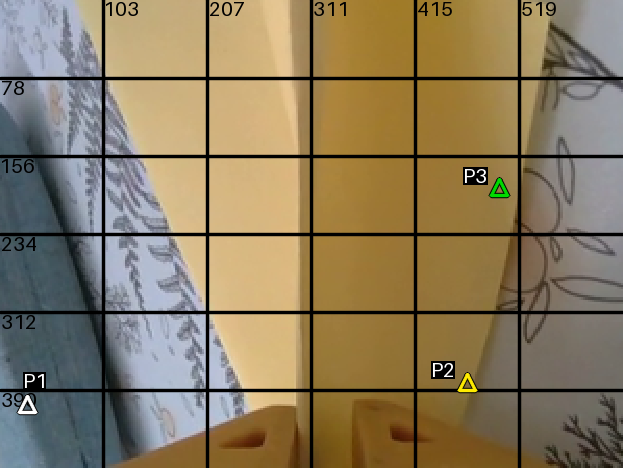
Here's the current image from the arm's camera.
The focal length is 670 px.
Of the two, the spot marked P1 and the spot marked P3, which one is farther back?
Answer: the spot marked P1
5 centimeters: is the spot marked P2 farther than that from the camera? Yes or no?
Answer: yes
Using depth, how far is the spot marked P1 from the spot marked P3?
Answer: ~17.8 centimeters
